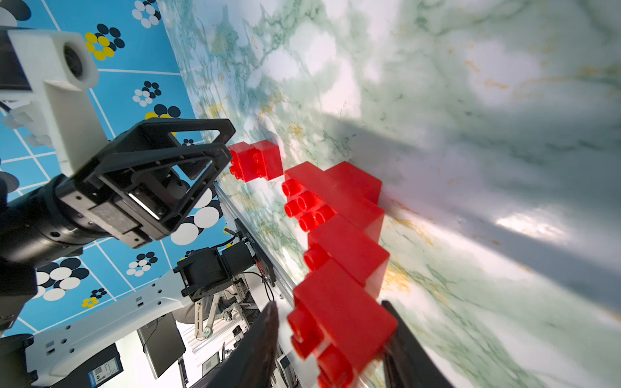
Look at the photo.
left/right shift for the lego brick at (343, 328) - Right 0.6 centimetres.
